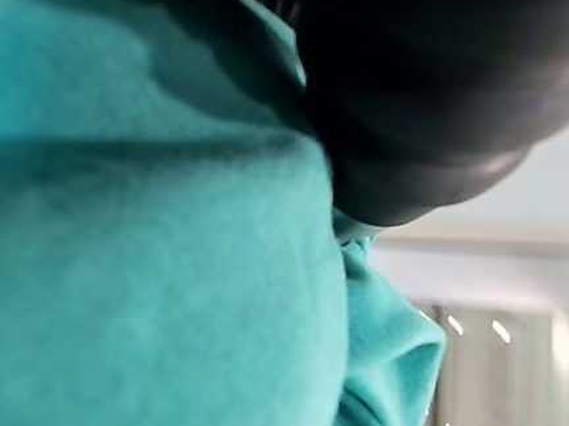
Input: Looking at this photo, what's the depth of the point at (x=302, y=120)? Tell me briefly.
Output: The camera is separated from the point at (x=302, y=120) by 3 inches.
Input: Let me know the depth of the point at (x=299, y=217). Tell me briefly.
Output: The distance from the camera to the point at (x=299, y=217) is 3 inches.
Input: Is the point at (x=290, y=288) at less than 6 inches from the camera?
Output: yes
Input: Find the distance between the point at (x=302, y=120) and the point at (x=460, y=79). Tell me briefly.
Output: Measured point to point, the point at (x=302, y=120) and the point at (x=460, y=79) are 1 inch apart.
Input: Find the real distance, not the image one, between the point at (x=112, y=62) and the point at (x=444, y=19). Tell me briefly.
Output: Going straight from the point at (x=112, y=62) to the point at (x=444, y=19) covers 2 inches.
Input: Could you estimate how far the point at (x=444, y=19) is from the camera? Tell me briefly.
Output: Along the camera's viewing axis, the point at (x=444, y=19) is 2 inches out.
